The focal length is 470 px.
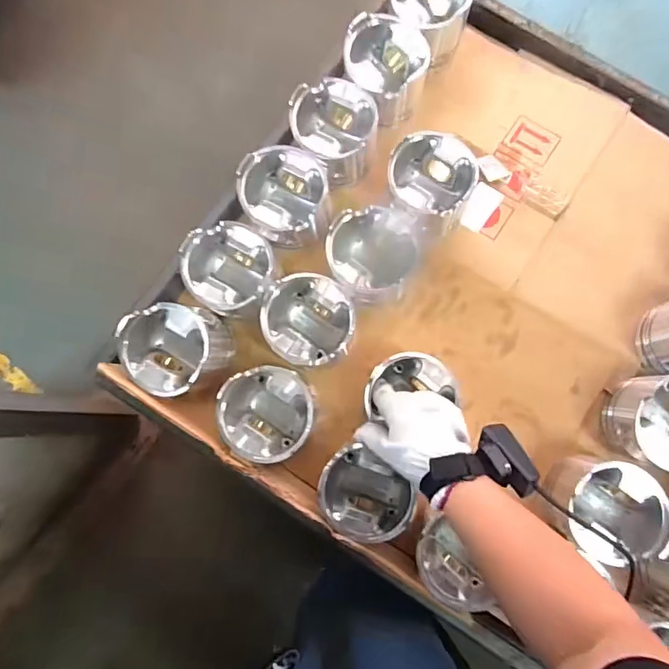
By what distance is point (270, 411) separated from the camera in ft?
2.087

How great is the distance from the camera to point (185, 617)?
1.390 metres

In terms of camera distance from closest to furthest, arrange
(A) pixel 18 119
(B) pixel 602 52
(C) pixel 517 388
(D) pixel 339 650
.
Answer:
(D) pixel 339 650 → (C) pixel 517 388 → (B) pixel 602 52 → (A) pixel 18 119

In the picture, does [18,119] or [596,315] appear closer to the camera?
[596,315]

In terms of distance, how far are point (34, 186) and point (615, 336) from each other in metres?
1.508

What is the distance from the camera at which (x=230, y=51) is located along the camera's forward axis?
136.5 cm

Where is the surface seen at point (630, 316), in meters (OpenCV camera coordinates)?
(0.404, -0.023, 0.618)

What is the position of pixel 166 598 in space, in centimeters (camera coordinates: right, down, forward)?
(-47.7, 76.1, 139.1)

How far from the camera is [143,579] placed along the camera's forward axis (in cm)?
139.0

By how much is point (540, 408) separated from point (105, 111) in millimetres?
1284

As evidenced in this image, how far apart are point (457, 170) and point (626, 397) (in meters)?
0.357

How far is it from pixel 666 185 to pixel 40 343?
1.471 m

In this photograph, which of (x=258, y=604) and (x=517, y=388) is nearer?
(x=517, y=388)

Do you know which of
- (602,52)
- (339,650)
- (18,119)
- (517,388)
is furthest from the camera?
(18,119)

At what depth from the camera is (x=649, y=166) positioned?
0.652 m

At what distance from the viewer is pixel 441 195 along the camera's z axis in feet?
2.087

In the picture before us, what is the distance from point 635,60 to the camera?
123.7 cm

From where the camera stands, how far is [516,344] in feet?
2.042

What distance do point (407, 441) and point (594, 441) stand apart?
299 mm

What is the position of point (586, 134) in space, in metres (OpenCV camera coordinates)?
(0.372, -0.292, 0.674)

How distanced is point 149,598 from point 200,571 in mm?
149

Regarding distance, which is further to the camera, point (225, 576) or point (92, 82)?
point (225, 576)

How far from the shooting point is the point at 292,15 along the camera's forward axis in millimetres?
1365
